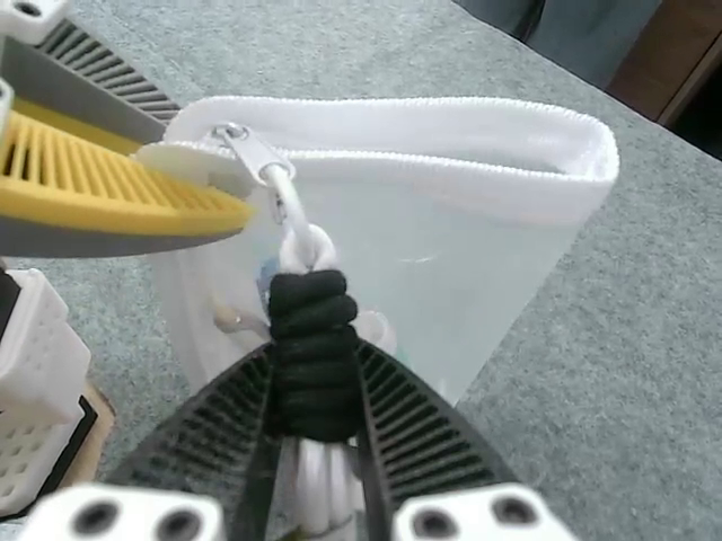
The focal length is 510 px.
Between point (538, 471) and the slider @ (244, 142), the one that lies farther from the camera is point (538, 471).
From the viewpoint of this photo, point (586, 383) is 32.2 centimetres away.
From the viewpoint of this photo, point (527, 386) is 31.8 centimetres away.
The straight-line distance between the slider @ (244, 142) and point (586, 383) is 28.0 centimetres.
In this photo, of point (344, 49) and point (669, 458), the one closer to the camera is point (669, 458).
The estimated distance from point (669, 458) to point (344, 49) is 42.1 centimetres.
